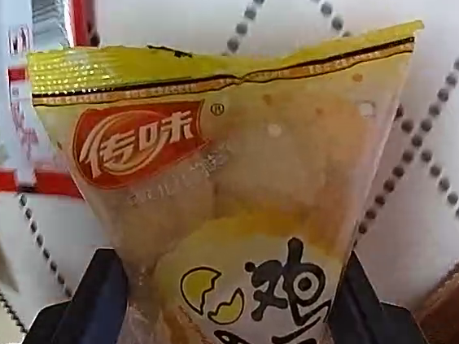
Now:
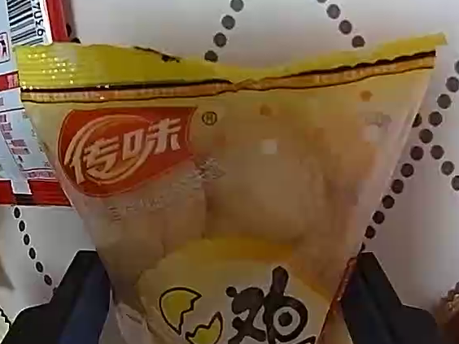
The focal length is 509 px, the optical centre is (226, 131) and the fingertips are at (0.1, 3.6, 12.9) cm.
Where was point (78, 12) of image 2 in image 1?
[99, 11]
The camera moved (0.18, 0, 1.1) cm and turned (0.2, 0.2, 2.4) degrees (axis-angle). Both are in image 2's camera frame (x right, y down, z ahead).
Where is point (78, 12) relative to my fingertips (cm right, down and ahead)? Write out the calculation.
Same point in image 1: (99, 11)
Lens distortion: too large to triangulate
Estimated depth ≈ 12.4 cm
Right of the camera ≈ -3.8 cm
Down from the camera ≈ -3.1 cm
Offset = (right, down, depth) - fingertips = (-3.8, -3.1, 12.4) - (0.1, 3.6, 12.9) = (-3.9, -6.7, -0.5) cm
Between the fingers? no
